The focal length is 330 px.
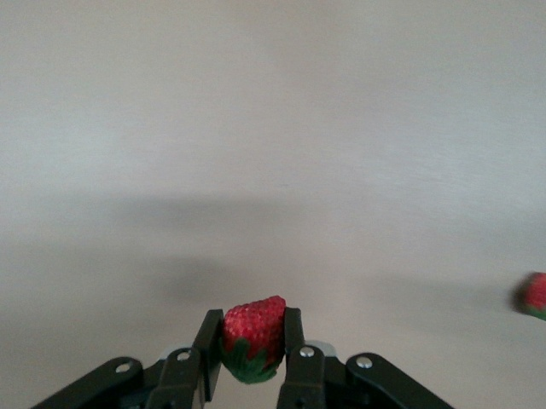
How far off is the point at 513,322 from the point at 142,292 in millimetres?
337

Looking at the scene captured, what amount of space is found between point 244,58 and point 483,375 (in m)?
0.35

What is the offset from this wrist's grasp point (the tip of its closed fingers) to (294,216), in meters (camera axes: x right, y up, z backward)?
(0.028, 0.050, -0.134)

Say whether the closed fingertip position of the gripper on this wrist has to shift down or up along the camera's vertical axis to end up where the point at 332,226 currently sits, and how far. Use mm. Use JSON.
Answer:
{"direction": "up", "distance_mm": 42}

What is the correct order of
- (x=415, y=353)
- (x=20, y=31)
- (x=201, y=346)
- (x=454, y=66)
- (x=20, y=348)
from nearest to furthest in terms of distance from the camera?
(x=201, y=346), (x=454, y=66), (x=415, y=353), (x=20, y=31), (x=20, y=348)

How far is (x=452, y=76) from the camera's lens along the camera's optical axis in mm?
274

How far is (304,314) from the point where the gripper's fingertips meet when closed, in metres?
0.15

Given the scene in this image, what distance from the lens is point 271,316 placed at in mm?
145

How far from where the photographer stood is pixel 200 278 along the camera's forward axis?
311mm

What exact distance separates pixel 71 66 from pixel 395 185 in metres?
0.32

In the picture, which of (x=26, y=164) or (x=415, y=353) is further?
(x=26, y=164)

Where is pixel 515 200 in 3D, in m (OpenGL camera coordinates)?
(0.203, 0.004, -0.276)

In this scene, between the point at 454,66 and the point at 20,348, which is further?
the point at 20,348

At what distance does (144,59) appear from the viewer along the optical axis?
0.991 ft

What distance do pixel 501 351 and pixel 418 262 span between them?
10.6 cm

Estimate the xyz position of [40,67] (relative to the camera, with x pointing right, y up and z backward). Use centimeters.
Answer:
(-22.6, 13.3, -31.4)

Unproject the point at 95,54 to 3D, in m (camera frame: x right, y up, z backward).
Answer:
(-0.169, 0.143, -0.307)

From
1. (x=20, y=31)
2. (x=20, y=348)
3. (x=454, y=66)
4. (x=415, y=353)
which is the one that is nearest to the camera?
(x=454, y=66)

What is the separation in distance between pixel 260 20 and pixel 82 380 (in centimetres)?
29.1

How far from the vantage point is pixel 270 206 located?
11.77 inches

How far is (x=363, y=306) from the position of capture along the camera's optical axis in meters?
0.30

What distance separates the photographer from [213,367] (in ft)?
0.43

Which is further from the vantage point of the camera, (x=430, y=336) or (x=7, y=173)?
(x=7, y=173)

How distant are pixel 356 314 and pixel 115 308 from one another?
231 mm

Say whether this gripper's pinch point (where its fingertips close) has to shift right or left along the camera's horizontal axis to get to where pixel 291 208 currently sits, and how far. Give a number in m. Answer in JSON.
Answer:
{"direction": "right", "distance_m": 0.025}

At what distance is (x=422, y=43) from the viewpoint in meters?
0.28

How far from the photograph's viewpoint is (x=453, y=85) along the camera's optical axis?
275 millimetres
